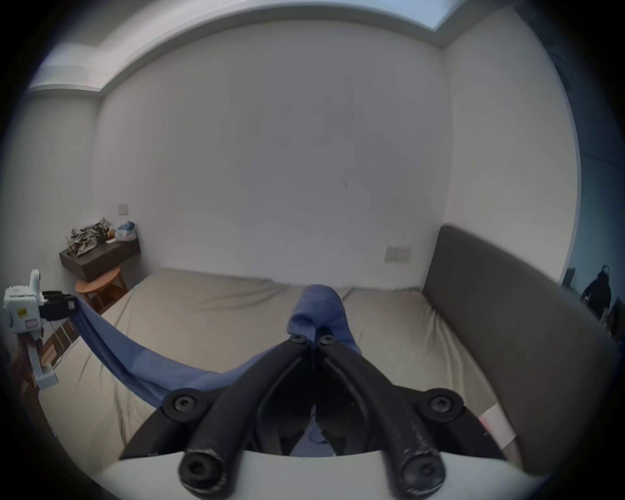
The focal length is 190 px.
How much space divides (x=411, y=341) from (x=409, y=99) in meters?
1.344

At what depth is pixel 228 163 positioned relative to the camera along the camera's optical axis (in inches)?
36.81

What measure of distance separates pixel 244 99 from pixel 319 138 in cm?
52.2

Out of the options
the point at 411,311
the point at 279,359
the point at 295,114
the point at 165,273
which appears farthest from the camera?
the point at 165,273

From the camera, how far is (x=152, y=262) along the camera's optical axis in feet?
3.886

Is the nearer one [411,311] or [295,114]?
[295,114]

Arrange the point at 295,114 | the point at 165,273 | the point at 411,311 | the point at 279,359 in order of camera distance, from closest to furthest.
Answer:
the point at 279,359 < the point at 295,114 < the point at 411,311 < the point at 165,273

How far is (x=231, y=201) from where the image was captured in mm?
1012

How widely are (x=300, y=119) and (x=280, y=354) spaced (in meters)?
1.090

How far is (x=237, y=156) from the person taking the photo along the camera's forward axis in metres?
0.922

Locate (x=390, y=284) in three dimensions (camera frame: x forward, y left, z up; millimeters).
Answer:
(1182, -536, -232)

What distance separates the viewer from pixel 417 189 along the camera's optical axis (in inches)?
37.86

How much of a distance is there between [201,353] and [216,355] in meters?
0.068

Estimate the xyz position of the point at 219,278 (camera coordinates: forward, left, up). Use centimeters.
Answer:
(114.7, 62.9, -19.0)

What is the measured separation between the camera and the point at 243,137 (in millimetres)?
883

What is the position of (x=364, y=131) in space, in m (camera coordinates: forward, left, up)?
(0.864, -0.290, 0.662)

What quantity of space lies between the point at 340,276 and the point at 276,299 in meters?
0.425

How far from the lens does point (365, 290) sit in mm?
1162

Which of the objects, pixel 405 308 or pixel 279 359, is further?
pixel 405 308

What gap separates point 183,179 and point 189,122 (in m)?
0.387

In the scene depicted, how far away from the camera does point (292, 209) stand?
1.026 metres

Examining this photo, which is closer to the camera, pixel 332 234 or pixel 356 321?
pixel 356 321

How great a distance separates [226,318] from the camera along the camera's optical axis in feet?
2.683
